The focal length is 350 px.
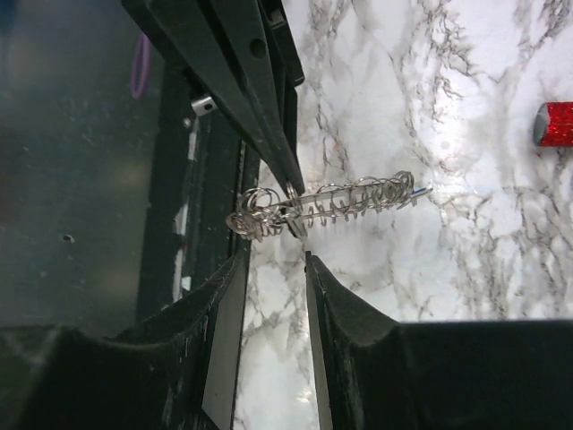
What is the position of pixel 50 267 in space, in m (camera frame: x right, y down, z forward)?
(-0.346, 0.073, 0.504)

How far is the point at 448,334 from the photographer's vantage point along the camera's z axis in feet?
0.109

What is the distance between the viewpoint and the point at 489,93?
0.351m

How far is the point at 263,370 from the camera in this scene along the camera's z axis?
390mm

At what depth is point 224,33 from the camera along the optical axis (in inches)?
6.88

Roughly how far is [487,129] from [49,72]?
63.4cm

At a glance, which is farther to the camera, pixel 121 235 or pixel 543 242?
pixel 121 235

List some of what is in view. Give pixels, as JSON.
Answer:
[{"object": "keyring", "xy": [333, 204]}]

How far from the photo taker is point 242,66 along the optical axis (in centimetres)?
17.9

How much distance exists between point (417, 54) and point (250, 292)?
0.323 meters

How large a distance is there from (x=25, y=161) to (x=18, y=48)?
0.204 m

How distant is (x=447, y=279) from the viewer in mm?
343

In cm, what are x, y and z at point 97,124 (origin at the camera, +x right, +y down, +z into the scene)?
(-28.1, -13.6, 51.0)

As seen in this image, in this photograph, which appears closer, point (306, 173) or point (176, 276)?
point (306, 173)

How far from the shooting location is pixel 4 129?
571mm

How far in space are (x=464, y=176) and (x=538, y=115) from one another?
8.1cm

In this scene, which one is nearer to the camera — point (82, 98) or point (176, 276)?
point (176, 276)

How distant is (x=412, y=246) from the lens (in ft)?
1.172
